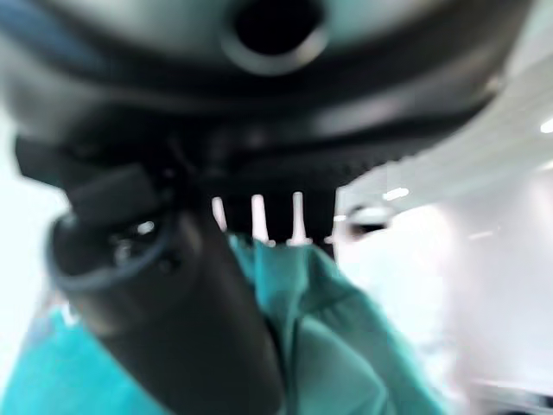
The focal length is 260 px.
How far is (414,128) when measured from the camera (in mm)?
61

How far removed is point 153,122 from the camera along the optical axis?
0.182ft

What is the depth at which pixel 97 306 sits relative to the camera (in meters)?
0.061

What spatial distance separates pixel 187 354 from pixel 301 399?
46 millimetres

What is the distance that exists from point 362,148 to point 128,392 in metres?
0.141

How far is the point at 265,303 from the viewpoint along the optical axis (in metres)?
0.097

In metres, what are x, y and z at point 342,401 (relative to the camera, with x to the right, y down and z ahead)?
(0.022, 0.062, 0.087)

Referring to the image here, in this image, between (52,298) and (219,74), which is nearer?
(219,74)

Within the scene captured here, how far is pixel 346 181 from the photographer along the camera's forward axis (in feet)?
0.265

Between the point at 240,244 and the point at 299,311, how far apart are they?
0.041m

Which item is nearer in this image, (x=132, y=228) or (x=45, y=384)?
(x=132, y=228)

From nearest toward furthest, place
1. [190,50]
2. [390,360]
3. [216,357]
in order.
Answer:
[190,50], [216,357], [390,360]

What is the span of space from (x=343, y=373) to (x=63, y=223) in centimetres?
9.5

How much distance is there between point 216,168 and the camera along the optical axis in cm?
6.5

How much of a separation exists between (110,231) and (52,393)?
11.7cm

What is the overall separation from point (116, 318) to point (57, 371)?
0.338 ft

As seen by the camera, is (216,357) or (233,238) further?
(233,238)

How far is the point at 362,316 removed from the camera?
10.6 centimetres

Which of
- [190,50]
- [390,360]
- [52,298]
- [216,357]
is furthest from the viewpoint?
[52,298]

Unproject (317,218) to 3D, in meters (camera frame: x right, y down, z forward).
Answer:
(0.020, 0.001, 0.126)

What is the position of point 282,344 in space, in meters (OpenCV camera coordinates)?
(0.002, 0.044, 0.091)

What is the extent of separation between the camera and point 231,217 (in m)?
0.125

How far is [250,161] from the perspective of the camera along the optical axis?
2.52 inches
